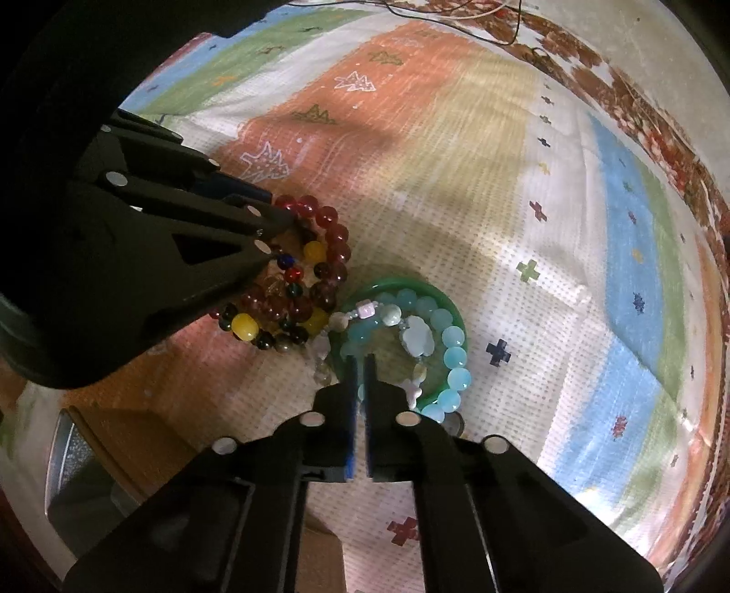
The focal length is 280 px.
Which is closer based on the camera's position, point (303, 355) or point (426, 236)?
point (303, 355)

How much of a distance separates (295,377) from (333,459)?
0.077m

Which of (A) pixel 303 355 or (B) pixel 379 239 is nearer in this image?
(A) pixel 303 355

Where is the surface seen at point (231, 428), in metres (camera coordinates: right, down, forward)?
(-0.070, 0.069, 0.125)

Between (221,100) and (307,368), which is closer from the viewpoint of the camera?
(307,368)

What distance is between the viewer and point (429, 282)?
155 millimetres

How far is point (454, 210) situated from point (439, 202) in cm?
1.1

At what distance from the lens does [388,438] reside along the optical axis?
0.243 feet

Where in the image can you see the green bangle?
(437, 297)

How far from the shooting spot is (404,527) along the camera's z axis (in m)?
0.114

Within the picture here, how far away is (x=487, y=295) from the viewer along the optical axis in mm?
153

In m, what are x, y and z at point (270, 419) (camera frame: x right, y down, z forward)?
(-0.048, 0.062, 0.129)

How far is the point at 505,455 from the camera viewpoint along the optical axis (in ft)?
0.197

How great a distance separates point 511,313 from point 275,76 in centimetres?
29.7

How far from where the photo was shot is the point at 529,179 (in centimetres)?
18.4

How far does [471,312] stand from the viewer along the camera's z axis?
152 mm

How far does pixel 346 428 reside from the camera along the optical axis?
3.01 inches

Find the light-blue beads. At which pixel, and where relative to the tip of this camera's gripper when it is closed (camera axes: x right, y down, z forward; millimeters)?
(456, 356), offset (44, -8, 2)

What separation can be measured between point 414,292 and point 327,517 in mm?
133
